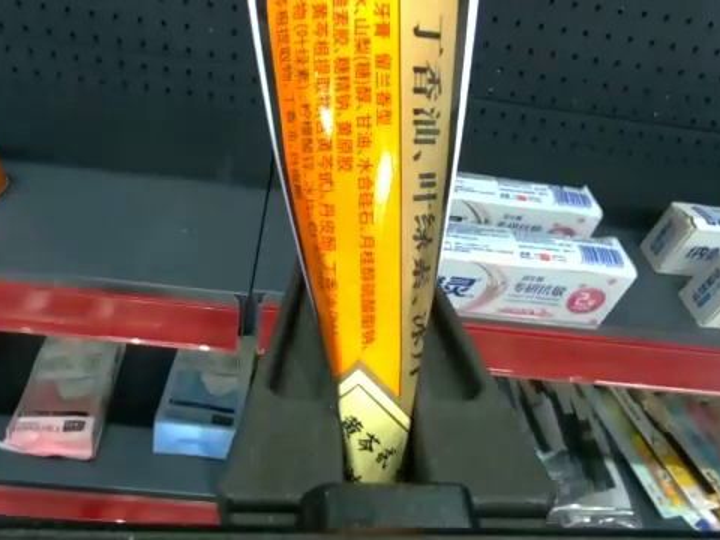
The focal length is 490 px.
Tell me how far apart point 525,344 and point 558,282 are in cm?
5.7

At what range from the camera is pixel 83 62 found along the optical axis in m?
0.543

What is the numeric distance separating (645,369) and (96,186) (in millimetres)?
499

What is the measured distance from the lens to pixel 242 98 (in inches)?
22.77

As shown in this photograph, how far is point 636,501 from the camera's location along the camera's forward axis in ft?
2.483

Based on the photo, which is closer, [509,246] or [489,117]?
[509,246]

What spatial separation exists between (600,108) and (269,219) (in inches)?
17.03

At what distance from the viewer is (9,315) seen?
1.142 feet

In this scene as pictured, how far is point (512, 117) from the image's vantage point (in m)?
0.615

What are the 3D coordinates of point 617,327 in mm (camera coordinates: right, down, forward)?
(202, 46, 413)

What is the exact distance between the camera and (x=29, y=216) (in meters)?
0.391

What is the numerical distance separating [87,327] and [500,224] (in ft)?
1.111

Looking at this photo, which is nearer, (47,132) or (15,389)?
(47,132)

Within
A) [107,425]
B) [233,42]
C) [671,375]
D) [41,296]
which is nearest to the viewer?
[41,296]

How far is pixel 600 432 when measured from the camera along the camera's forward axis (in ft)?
2.670

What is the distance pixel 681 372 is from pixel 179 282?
409 millimetres

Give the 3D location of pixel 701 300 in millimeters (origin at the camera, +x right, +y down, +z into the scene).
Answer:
(283, 26, 440)

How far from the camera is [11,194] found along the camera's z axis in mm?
409

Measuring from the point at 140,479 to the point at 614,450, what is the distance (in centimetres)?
71.2

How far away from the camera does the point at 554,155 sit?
639 millimetres

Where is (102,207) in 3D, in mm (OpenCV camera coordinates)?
(-227, -55, 415)

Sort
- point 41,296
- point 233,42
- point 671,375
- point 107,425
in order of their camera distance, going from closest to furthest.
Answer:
point 41,296, point 671,375, point 233,42, point 107,425

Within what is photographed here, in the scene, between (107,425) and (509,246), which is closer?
(509,246)
